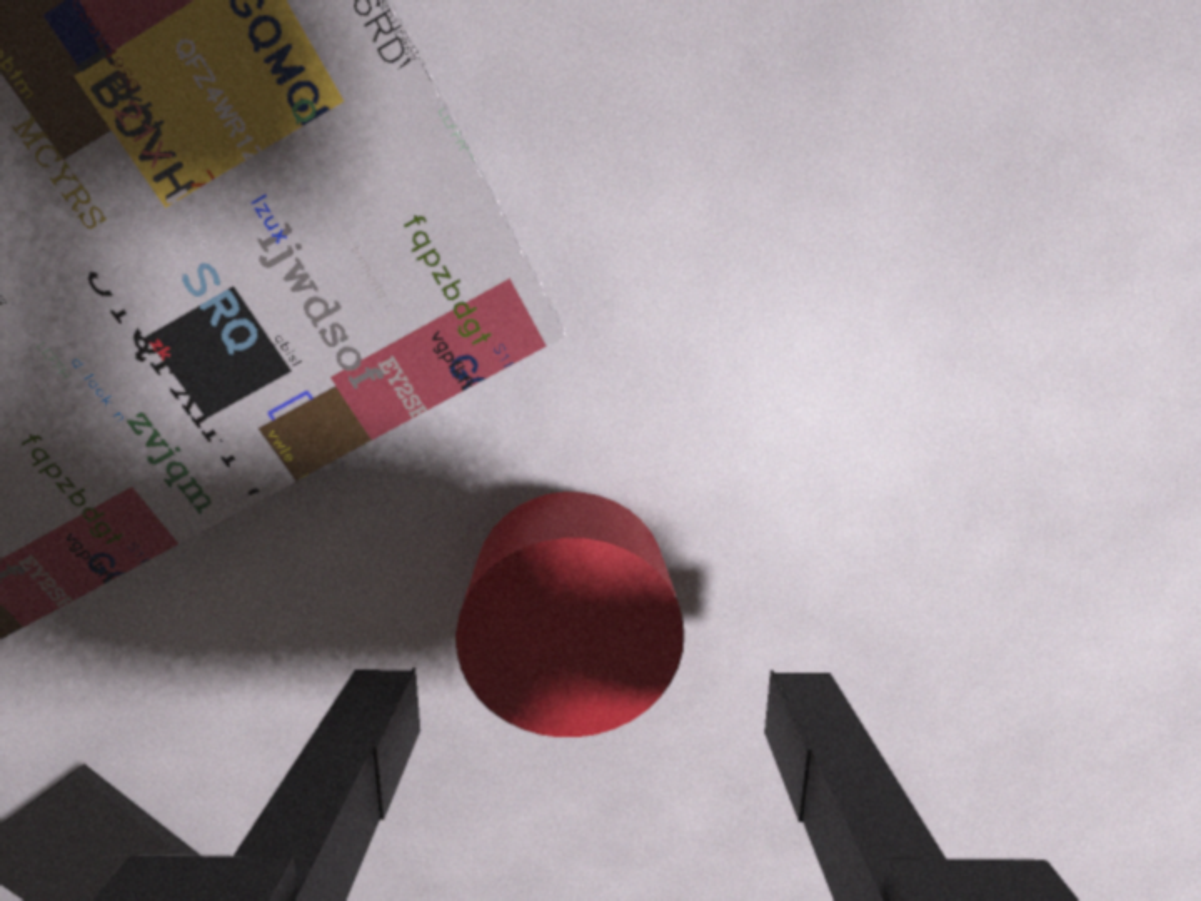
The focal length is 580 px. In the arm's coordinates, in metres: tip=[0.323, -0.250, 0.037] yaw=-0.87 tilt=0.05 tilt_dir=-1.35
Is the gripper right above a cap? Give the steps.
Cap: at (569, 618)
Going straight down, the gripper lands at: (591, 671)
Error right in the image ≈ -0.006 m
Error up in the image ≈ 0.015 m
Image right, in the arm's axes = (cos(yaw), sin(yaw)) = (cos(-0.87), sin(-0.87)) = (0.645, -0.764)
Image up, in the arm's axes = (-sin(yaw), cos(yaw)) = (0.764, 0.645)
Move = error right * image right + error up * image up = -0.006 * (0.645, -0.764) + 0.015 * (0.764, 0.645) = (0.008, 0.014) m
Goal = tip + move = (0.323, -0.250) + (0.008, 0.014) = (0.331, -0.236) m
Distance to move = sqrt(0.008^2 + 0.014^2) = 0.016 m
Lined up (within 0.02 m)? 0.016 < 0.02, so yes
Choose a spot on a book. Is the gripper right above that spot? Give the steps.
Book: at (224, 269)
Going straight down, the gripper lands at: (591, 671)
Error right in the image ≈ -0.081 m
Error up in the image ≈ 0.093 m
Image right, in the arm's axes = (cos(yaw), sin(yaw)) = (cos(-0.87), sin(-0.87)) = (0.645, -0.764)
Image up, in the arm's axes = (-sin(yaw), cos(yaw)) = (0.764, 0.645)
Move = error right * image right + error up * image up = -0.081 * (0.645, -0.764) + 0.093 * (0.764, 0.645) = (0.019, 0.122) m
Goal = tip + move = (0.323, -0.250) + (0.019, 0.122) = (0.342, -0.128) m
Distance to move = sqrt(0.019^2 + 0.122^2) = 0.123 m
Lined up (within 0.02 m)? 0.123 >= 0.02, so no
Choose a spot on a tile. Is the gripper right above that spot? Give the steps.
Tile: at (77, 840)
Going straight down, the gripper lands at: (591, 671)
Error right in the image ≈ -0.159 m
Error up in the image ≈ -0.078 m
Image right, in the arm's axes = (cos(yaw), sin(yaw)) = (cos(-0.87), sin(-0.87)) = (0.645, -0.764)
Image up, in the arm's axes = (-sin(yaw), cos(yaw)) = (0.764, 0.645)
Move = error right * image right + error up * image up = -0.159 * (0.645, -0.764) + (-0.078) * (0.764, 0.645) = (-0.162, 0.071) m
Goal = tip + move = (0.323, -0.250) + (-0.162, 0.071) = (0.161, -0.179) m
Distance to move = sqrt((-0.162)^2 + 0.071^2) = 0.177 m
Lined up (within 0.02 m)? 0.177 >= 0.02, so no
